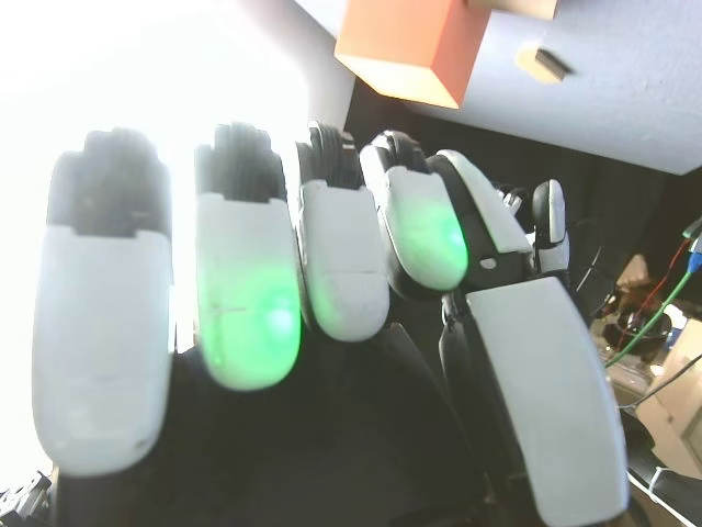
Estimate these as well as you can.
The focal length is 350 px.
How far from the camera would you say the point at 587,60 is? Use cm. Answer: 34.8 centimeters.
How far from the camera would you say the point at 491,155 is? Use cm. Answer: 69.3 centimeters.
How far from the camera would you say the point at 428,75 is? Use cm. Answer: 29.2 centimeters.
How far from the camera would you say the point at 601,68 is? Use cm. Answer: 35.3 centimeters.
How far from the camera would you say the point at 504,141 is? Use cm. Answer: 67.8 centimeters.
How far from the camera would you say the point at 640,91 is? Use cm. Answer: 36.9 centimeters.
Depth estimate for the point at 520,55, please. Use cm. Answer: 37.6 centimeters.
How far is it from the point at 640,91 over to the point at 520,55? Use cm. Answer: 14.1 centimeters.
